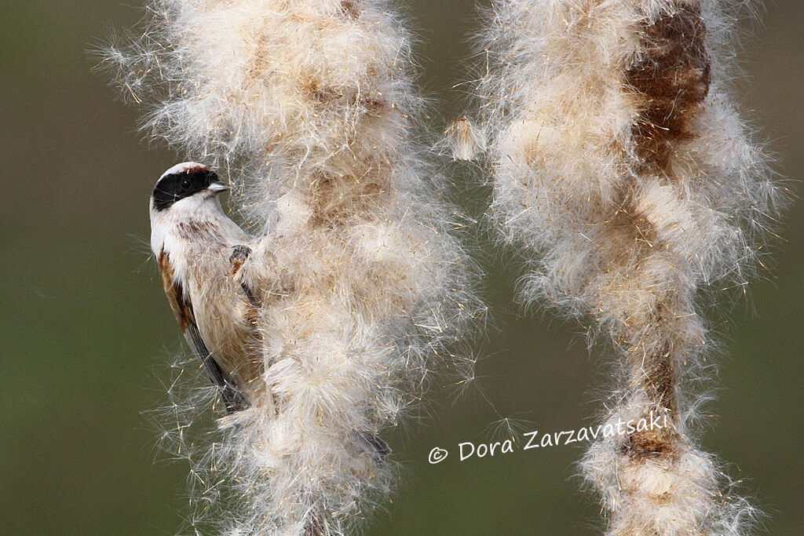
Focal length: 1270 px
The distance from the camera to the bird near x=216, y=287 is 347 millimetres.
